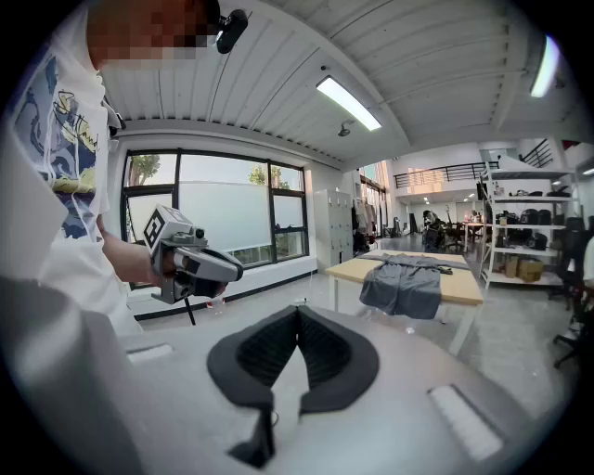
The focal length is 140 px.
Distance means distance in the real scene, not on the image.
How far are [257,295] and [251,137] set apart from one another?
2.70 m

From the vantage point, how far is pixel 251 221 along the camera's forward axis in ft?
8.38

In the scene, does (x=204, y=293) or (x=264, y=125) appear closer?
(x=204, y=293)

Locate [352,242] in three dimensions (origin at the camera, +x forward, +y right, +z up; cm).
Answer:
(332.8, 132.5, -14.4)

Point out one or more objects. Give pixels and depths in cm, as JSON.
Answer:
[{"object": "garment", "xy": [404, 284], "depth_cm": 63.1}]

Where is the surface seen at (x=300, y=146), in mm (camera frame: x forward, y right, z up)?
(2692, 33, 1951)

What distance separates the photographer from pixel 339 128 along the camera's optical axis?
212.8 centimetres

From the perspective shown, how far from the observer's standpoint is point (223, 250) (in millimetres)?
2237

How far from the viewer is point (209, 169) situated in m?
2.05

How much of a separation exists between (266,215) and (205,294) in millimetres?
2624

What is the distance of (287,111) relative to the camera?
1682 mm

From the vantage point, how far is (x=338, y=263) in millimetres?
2981

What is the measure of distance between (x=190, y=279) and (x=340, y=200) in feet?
10.36

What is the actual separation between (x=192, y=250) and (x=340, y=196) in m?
3.18

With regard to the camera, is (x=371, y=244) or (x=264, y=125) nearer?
(x=264, y=125)

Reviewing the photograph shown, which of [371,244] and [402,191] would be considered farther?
[402,191]

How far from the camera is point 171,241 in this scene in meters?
0.17

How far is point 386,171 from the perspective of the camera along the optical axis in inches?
195.27
